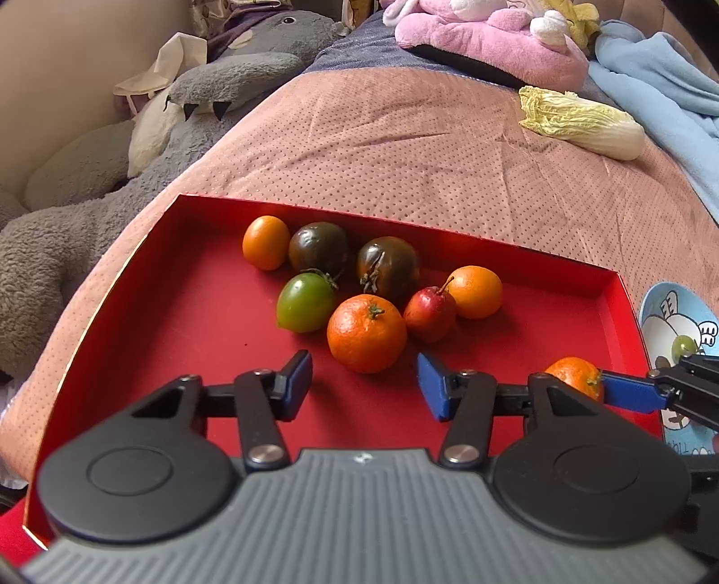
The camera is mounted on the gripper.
Q1. Give the 3D coordinates of the large mandarin relative to the camera origin, in centimetres, with the axis convention x right, y down, z forward.
A1. [0.1, 2.6, 15.5]

Q2. What is the position of the napa cabbage in centimetres, measured from the camera along the axes x right, y down, z forward?
A2. [29.6, -20.9, 34.7]

